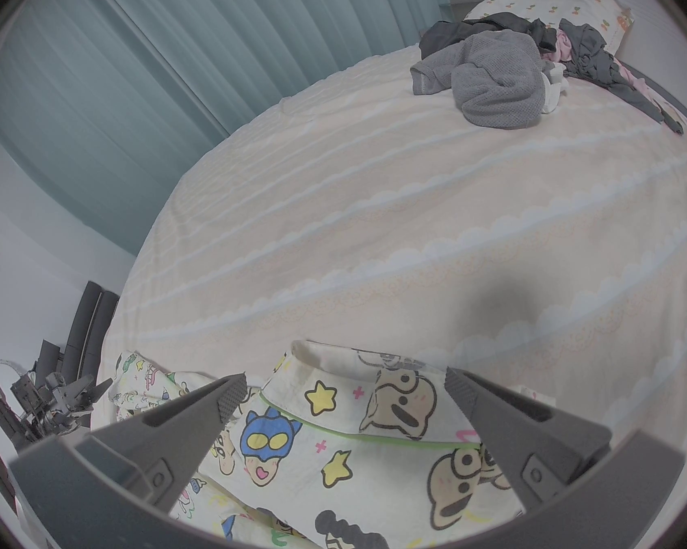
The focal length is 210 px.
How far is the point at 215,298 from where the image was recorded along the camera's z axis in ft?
0.816

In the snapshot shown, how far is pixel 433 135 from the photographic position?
224 mm

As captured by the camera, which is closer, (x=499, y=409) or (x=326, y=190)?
(x=499, y=409)

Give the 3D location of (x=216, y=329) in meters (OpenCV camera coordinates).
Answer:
(-0.150, 0.066, 0.221)

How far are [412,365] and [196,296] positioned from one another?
0.304 metres

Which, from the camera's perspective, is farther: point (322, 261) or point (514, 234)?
point (322, 261)

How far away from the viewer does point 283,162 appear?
0.359 m

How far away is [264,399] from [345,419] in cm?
5.7

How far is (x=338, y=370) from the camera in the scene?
0.142 meters

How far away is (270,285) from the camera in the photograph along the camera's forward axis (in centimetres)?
21.2

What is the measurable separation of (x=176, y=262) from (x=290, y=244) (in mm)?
329

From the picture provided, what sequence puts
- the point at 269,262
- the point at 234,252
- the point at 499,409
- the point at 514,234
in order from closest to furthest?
the point at 499,409
the point at 514,234
the point at 269,262
the point at 234,252

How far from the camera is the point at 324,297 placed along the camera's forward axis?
0.175 meters

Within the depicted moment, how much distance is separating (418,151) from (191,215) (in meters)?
0.559

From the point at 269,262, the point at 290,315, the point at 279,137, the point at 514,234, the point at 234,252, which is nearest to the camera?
the point at 514,234

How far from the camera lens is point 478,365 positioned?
0.356ft

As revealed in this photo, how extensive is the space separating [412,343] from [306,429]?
9.2cm

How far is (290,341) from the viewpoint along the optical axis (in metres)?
0.170

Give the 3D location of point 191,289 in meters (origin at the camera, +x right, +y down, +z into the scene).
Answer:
(-0.244, 0.024, 0.290)

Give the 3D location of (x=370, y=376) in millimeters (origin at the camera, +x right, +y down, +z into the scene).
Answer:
(18, 68, 132)

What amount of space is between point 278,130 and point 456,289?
0.591 m

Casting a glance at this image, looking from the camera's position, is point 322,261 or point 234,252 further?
point 234,252

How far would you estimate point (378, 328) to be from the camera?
0.146 meters
